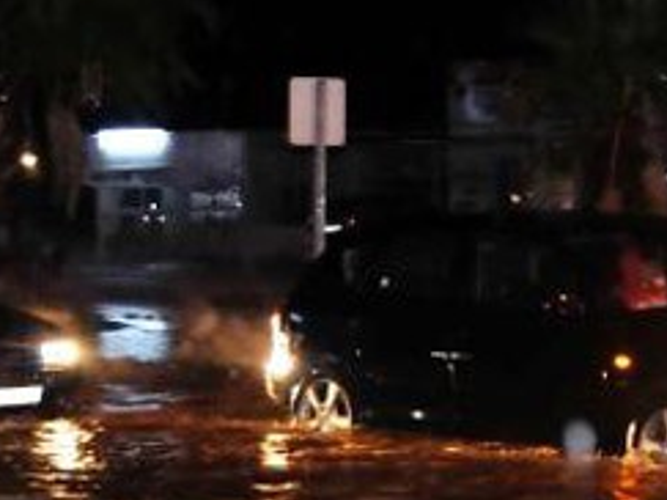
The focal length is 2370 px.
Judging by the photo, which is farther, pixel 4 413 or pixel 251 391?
pixel 251 391

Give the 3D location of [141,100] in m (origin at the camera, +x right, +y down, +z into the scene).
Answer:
(-1.93, -1.50, 23.79)

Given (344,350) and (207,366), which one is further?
(207,366)

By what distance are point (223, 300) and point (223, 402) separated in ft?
34.8

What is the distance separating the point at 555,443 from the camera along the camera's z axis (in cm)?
1332

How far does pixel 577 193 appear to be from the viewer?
21617mm

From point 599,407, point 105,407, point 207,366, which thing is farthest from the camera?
point 207,366

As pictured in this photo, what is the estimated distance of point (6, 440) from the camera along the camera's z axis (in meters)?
14.3

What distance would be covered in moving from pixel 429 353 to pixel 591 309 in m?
1.14

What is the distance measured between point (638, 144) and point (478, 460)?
8312mm

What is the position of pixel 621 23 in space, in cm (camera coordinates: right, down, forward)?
(255, -200, 2105)

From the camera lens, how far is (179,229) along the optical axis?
39441 millimetres

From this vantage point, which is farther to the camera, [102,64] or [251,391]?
[102,64]

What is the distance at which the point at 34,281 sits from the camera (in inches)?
955

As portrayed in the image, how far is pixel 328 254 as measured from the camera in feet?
47.9

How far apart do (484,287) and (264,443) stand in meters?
1.65

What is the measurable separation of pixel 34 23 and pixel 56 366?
770cm

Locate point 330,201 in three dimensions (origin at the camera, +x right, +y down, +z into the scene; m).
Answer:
(-0.05, -0.81, 40.20)

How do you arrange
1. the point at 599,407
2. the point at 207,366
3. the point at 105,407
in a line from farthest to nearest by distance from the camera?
the point at 207,366 → the point at 105,407 → the point at 599,407

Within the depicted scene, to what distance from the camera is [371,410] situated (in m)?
14.2

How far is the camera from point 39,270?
980 inches

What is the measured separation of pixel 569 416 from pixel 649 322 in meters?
0.71

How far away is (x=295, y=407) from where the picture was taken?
14.7 meters
